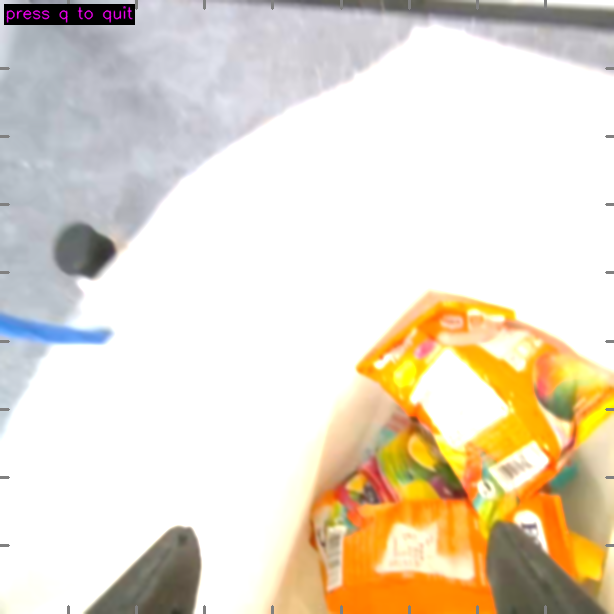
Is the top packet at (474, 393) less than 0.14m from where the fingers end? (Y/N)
N
